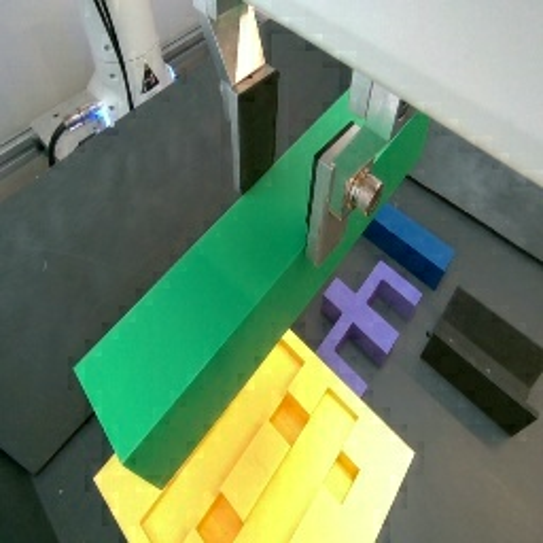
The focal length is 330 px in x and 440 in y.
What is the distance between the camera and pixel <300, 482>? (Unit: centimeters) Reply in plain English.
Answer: That's 33.3 centimetres.
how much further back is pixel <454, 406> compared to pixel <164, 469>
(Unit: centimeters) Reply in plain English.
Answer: By about 27.1 centimetres.
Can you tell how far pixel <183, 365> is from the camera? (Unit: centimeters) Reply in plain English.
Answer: Roughly 13.1 centimetres.
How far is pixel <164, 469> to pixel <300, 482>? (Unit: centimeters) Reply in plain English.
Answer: I get 23.0 centimetres.
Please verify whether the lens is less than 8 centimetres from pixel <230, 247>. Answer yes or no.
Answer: No.
